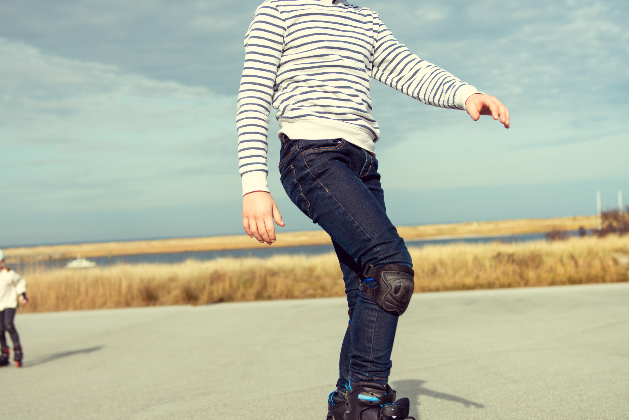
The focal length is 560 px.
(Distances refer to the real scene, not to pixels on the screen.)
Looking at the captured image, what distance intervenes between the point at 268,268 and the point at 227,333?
8558 mm

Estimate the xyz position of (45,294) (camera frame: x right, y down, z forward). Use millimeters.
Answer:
(-6612, 2075, 13533)

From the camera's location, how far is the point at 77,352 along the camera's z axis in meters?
6.66

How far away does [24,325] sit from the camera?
10044 millimetres

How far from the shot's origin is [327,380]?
424 cm

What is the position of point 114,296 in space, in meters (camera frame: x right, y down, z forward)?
(-4.90, 2.10, 13.51)

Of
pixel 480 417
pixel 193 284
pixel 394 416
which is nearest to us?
pixel 394 416

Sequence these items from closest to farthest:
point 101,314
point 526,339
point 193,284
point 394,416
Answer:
1. point 394,416
2. point 526,339
3. point 101,314
4. point 193,284

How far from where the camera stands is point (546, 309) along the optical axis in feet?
26.3

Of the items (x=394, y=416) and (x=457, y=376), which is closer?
(x=394, y=416)

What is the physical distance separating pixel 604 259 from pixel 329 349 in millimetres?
11526

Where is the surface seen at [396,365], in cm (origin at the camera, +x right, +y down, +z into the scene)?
(70, 133, 472)

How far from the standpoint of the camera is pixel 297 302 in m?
10.9

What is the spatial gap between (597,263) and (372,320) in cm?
1408

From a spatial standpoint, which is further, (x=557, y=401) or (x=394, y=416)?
(x=557, y=401)

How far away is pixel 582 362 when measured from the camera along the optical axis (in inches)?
176

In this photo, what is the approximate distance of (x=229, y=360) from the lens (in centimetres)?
544

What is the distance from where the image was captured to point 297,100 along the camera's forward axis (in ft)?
6.78

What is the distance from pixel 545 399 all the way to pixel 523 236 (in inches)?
2027

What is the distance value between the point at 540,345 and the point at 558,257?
35.7 ft

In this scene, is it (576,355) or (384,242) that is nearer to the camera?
(384,242)

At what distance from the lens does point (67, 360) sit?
20.2 ft

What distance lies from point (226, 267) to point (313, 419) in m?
13.4
